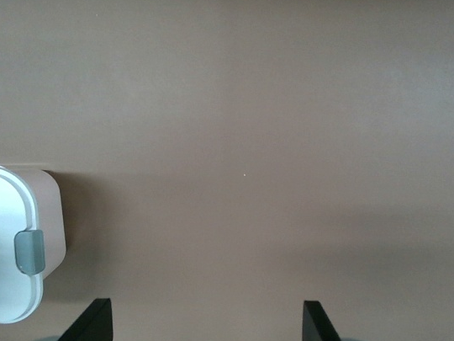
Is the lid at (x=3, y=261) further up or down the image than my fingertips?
Up.
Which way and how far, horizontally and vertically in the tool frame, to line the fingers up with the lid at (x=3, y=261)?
Left 0.320 meters; down 0.078 meters.
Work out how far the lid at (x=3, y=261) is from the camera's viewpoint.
0.471 meters.
